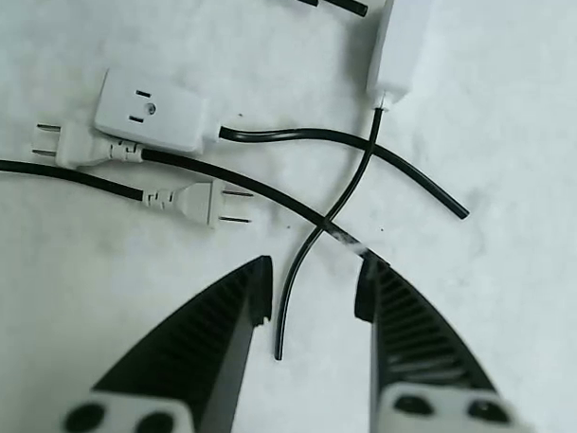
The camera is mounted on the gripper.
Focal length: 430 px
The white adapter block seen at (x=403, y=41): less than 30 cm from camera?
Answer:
Yes
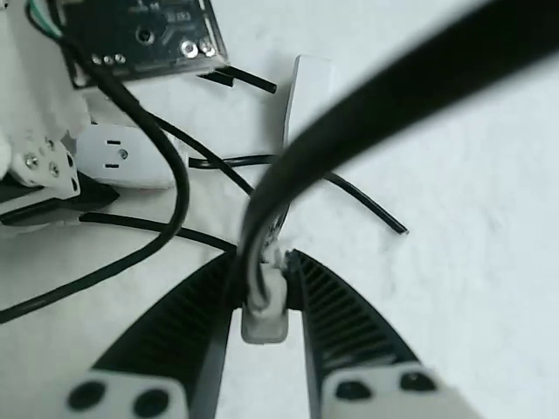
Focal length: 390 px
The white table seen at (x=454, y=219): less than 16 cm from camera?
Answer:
No
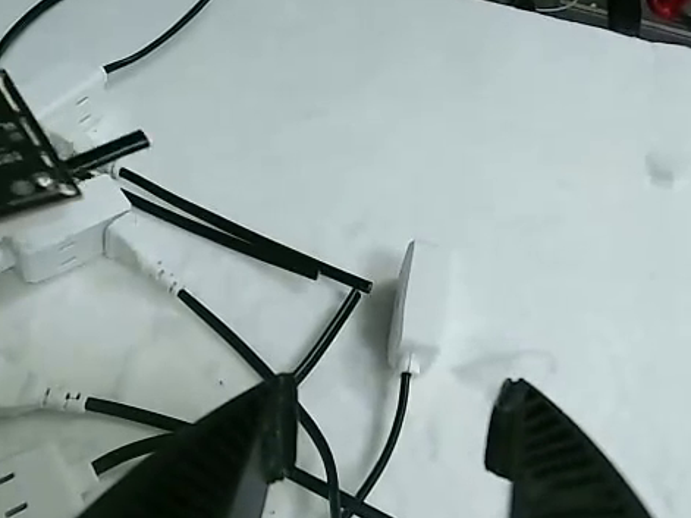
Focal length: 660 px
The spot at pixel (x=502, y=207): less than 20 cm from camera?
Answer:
No
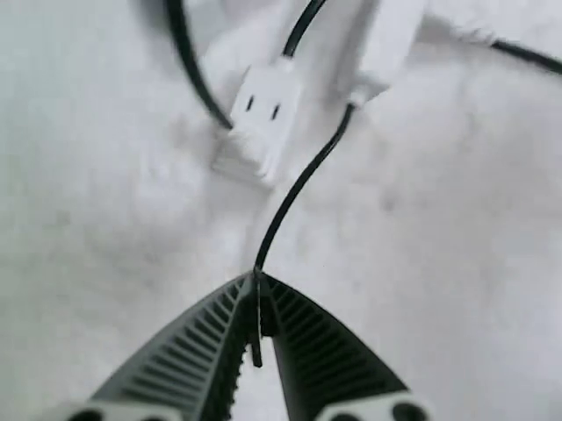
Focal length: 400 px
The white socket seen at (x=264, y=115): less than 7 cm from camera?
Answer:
No
